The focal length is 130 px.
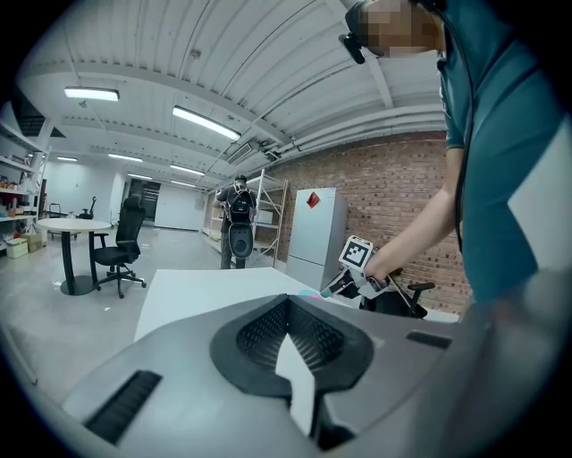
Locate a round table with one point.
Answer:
[76, 224]

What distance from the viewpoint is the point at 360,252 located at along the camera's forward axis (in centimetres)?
30.0

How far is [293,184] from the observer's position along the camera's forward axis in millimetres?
2604

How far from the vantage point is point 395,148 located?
1355mm

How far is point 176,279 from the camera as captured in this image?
1.391ft

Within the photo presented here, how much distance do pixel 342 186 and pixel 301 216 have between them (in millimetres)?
882

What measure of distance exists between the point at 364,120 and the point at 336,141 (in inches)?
21.55

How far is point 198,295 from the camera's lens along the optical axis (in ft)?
1.233

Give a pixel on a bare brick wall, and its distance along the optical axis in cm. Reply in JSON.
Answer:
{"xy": [393, 192], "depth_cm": 139.0}

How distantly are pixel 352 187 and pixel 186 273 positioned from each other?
6.764 ft

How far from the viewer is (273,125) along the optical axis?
2.170 meters

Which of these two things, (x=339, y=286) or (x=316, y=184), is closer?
(x=339, y=286)

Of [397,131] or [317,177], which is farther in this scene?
[317,177]

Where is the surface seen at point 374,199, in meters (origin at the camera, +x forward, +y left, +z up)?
(1.566, -1.163, 0.385)

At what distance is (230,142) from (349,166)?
2761mm

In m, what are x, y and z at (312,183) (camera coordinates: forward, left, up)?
(2.290, -0.481, 0.802)

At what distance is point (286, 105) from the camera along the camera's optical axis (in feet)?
5.409

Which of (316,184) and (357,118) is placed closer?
(357,118)

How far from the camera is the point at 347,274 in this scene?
1.032ft

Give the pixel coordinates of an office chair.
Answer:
(121,243)
